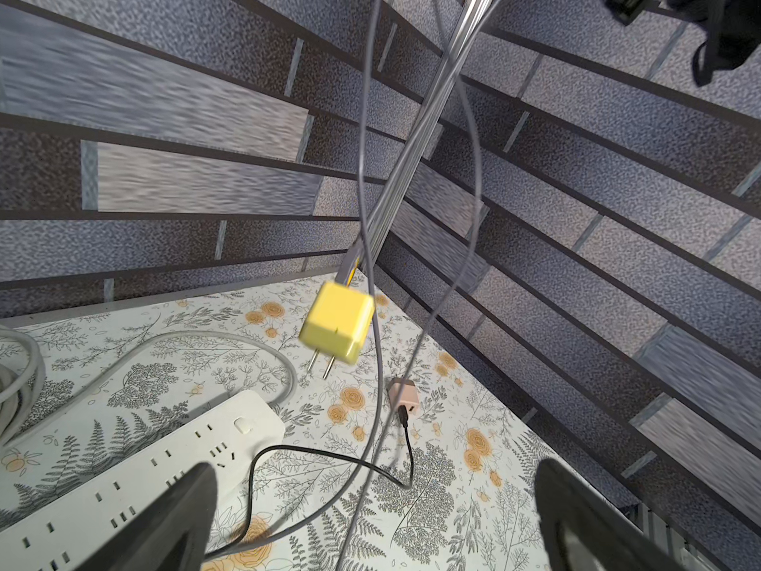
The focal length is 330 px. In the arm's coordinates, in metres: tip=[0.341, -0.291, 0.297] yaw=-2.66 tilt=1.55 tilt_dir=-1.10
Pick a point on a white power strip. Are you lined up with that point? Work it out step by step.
White power strip: pixel (127, 494)
Where the gripper would land if lowered straight down: below the picture
Gap right in the picture: about -0.124 m
Gap up in the picture: about 0.106 m
Picture right, in the arm's axes = (cos(yaw), sin(yaw)) = (cos(-2.66), sin(-2.66)) = (-0.886, -0.463)
Picture up, in the arm's axes = (-sin(yaw), cos(yaw)) = (0.463, -0.886)
Move = gap right * picture right + gap up * picture up = -0.124 * (-0.886, -0.463) + 0.106 * (0.463, -0.886) = (0.159, -0.037) m
Goal = tip + move = (0.341, -0.291) + (0.159, -0.037) = (0.500, -0.328) m
Distance to move = sqrt(0.159^2 + (-0.037)^2) = 0.163 m
Lined up (within 0.02 m)? 0.163 >= 0.02, so no
